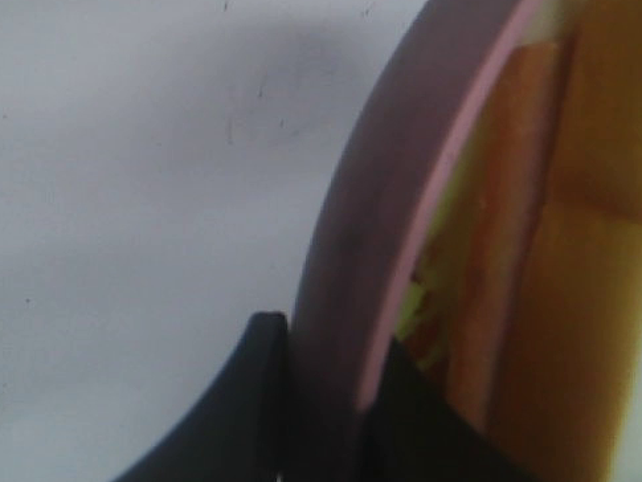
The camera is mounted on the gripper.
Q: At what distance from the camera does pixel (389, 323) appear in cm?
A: 8 centimeters
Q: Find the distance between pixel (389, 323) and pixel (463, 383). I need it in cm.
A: 4 centimeters
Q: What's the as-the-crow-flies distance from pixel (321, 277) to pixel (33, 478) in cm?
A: 27 centimeters
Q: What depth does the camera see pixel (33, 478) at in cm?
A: 30 centimeters
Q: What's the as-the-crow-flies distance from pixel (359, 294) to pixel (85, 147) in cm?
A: 21 centimeters
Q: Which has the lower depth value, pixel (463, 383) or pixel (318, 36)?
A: Pixel (463, 383)
